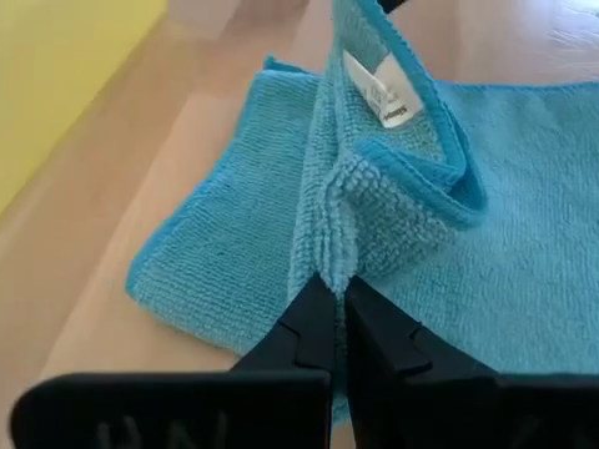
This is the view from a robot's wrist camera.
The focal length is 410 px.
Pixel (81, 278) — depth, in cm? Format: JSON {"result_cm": 17.2}
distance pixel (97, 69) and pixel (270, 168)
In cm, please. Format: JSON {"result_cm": 12.8}
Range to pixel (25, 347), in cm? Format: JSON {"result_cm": 15.7}
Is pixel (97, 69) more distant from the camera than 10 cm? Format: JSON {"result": true}
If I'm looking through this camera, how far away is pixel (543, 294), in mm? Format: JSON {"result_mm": 140}
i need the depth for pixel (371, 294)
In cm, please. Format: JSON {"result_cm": 9.1}
